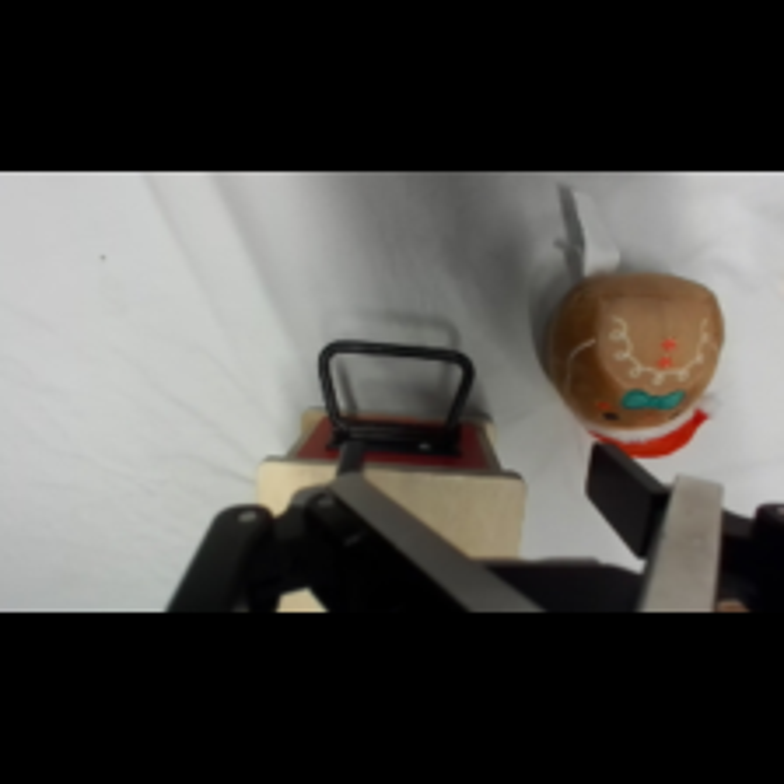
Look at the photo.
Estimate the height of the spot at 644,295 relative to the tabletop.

6.5cm

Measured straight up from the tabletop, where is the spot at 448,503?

12.0cm

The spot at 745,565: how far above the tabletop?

23.4cm

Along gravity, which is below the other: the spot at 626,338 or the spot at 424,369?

the spot at 424,369

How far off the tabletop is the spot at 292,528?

23.5cm

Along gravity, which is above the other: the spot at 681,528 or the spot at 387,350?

the spot at 681,528

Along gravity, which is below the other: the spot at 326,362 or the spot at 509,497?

the spot at 326,362

